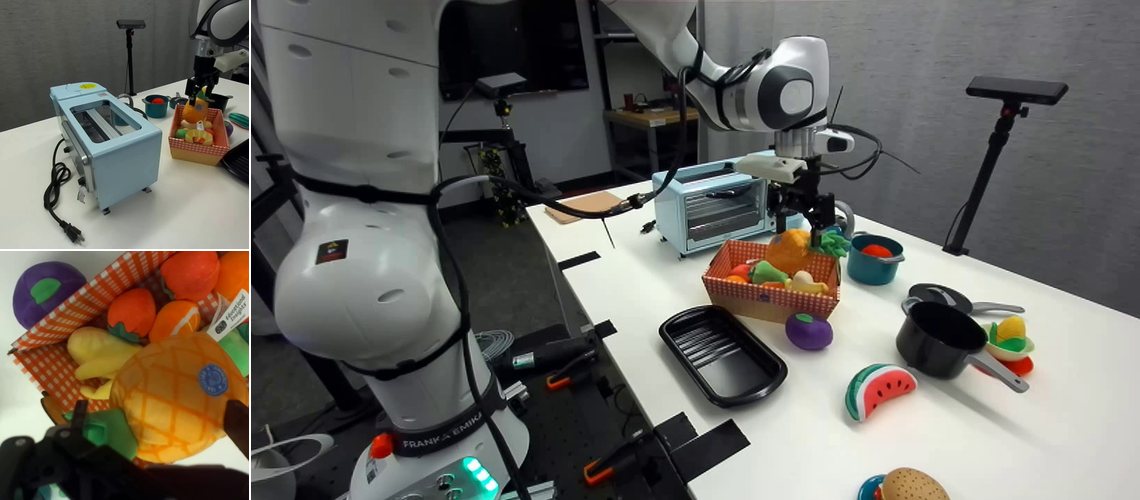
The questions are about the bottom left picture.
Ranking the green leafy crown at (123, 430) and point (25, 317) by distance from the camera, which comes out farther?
Point (25, 317).

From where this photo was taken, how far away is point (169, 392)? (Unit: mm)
Approx. 153 millimeters.

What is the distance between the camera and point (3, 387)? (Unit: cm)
Approx. 33.9 centimeters.

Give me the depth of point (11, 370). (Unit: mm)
Approx. 329 millimeters.

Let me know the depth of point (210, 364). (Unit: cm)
Approx. 16.3 centimeters.

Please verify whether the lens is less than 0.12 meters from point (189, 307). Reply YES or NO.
NO.

